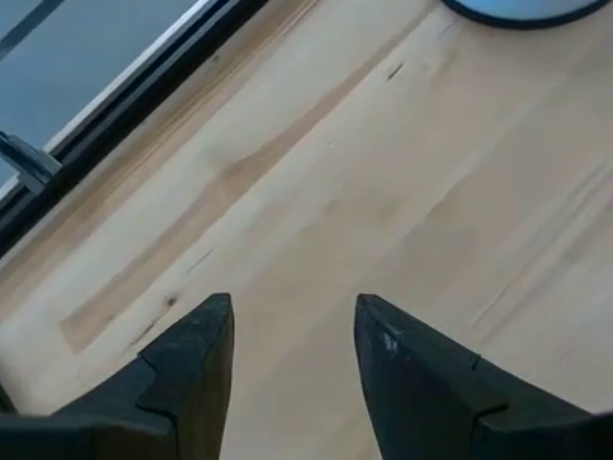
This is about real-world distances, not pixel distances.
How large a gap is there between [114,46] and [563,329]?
1.532 m

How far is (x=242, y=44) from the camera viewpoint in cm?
34.0

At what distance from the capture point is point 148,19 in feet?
4.835

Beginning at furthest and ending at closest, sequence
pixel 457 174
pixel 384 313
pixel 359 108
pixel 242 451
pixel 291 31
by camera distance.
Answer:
1. pixel 291 31
2. pixel 359 108
3. pixel 457 174
4. pixel 242 451
5. pixel 384 313

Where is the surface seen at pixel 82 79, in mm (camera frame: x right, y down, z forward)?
(-685, -460, 1443)

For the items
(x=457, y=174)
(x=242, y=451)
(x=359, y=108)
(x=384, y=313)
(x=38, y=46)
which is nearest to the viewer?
(x=384, y=313)

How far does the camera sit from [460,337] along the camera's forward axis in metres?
0.264

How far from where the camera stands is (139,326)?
0.950ft

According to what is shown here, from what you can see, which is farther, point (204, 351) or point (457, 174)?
point (457, 174)

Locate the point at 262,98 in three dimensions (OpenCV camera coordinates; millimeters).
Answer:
(-30, -87, 325)

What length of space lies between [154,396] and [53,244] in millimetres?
296

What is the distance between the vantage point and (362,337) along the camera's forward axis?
0.325 ft

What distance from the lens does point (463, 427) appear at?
65 mm

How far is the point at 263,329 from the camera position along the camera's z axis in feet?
0.914

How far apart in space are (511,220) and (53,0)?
1780 millimetres

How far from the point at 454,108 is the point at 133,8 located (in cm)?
149.0

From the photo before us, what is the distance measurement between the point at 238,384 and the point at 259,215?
0.100 metres

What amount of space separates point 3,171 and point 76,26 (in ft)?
1.723

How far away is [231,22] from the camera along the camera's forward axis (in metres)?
0.340

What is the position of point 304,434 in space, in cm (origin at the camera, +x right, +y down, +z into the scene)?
(-0.1, 10.8, 25.9)

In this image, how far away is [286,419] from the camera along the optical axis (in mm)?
262

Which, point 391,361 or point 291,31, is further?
point 291,31

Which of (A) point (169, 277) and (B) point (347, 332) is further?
(A) point (169, 277)
